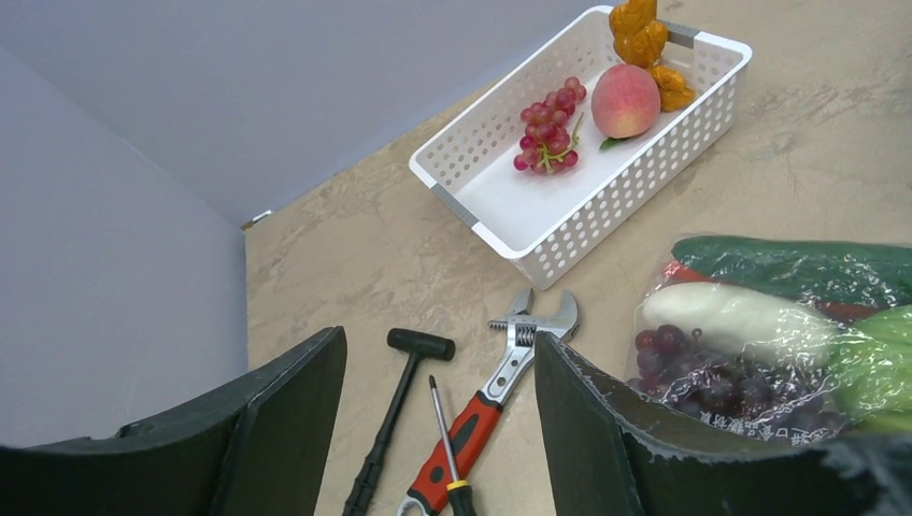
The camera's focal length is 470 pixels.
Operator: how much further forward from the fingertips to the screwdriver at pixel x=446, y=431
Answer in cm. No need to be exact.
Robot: Something like 8 centimetres.
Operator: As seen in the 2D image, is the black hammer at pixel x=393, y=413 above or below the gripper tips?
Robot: The black hammer at pixel x=393, y=413 appears below the gripper tips in the 2D image.
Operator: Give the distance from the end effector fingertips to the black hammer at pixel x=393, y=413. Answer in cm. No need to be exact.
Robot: Estimated at 33 centimetres.
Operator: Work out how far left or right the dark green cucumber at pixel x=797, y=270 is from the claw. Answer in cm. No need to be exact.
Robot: Maybe 23 centimetres right.
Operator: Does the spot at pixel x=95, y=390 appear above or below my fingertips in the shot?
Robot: The spot at pixel x=95, y=390 appears below the fingertips in the shot.
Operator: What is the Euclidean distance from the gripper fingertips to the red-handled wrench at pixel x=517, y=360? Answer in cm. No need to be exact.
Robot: approx 29 centimetres
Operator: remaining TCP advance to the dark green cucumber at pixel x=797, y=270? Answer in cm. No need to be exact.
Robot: About 12 centimetres along the axis.
